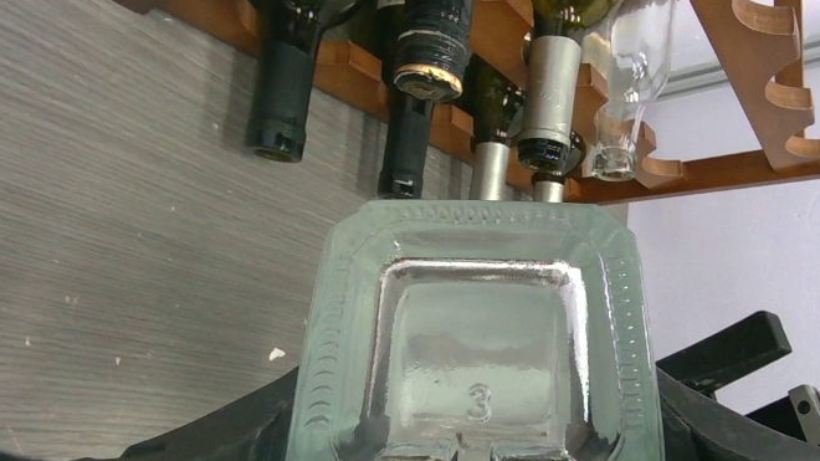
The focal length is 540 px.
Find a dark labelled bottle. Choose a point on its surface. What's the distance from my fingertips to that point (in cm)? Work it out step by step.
Where the fingertips would meet: at (480, 357), depth ≈ 14.9 cm
Dark labelled bottle: at (432, 54), depth ≈ 21.2 cm
Ahead = object depth - fingertip depth = 21.2 - 14.9 = 6.3 cm
Right of the fingertips ≈ -2.0 cm
Down from the fingertips ≈ -11.2 cm
Total distance = √(ahead² + right² + down²) = √(6.3² + (-2.0)² + (-11.2)²) = 13.0 cm
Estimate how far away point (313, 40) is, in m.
0.29
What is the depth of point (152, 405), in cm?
26.0
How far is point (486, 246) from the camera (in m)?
0.10
